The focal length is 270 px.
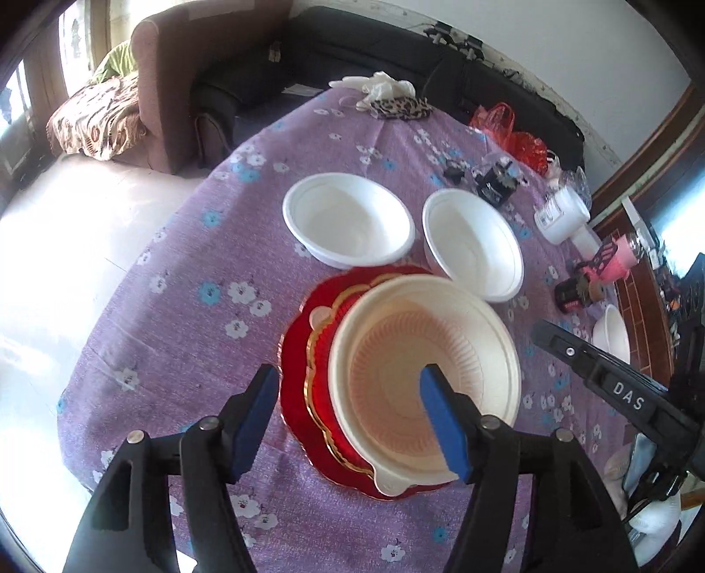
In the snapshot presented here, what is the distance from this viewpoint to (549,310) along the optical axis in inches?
13.53

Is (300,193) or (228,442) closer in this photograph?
(228,442)

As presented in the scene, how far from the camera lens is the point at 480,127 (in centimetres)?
89.1

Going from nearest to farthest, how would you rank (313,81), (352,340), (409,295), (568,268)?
(352,340)
(409,295)
(568,268)
(313,81)

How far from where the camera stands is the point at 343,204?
299 millimetres

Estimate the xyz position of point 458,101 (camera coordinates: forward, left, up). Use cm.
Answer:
(100.5, -53.8, 97.5)

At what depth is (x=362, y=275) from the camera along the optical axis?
0.727 ft

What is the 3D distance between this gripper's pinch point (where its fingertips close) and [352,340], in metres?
0.033

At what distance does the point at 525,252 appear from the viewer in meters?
0.378

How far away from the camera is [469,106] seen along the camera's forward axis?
1.003 meters

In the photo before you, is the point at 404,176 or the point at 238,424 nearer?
the point at 238,424

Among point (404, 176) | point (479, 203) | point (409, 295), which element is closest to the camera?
point (409, 295)

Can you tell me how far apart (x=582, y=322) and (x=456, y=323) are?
40.2cm

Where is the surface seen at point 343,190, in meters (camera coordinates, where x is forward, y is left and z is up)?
(0.291, 0.008, 0.122)

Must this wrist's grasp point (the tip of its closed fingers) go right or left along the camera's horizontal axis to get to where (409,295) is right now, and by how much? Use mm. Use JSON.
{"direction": "right", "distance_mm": 41}

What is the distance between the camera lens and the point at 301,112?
1.242 feet

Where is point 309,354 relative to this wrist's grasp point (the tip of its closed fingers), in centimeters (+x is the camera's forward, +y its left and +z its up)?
(4.7, 2.7, -0.3)

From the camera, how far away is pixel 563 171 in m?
0.897

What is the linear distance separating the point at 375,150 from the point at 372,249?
0.669ft

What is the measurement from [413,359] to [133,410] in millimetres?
241

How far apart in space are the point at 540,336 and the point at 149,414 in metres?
0.311

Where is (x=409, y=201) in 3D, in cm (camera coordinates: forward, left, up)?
(34.9, -8.1, 13.1)

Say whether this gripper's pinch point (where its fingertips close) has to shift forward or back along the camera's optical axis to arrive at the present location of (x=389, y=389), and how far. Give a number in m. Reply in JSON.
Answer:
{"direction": "forward", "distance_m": 0.048}

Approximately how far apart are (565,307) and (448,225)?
26.3 centimetres

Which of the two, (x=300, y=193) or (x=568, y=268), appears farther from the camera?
(x=568, y=268)

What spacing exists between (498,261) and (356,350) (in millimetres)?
260

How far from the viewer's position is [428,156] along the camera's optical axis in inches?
16.48
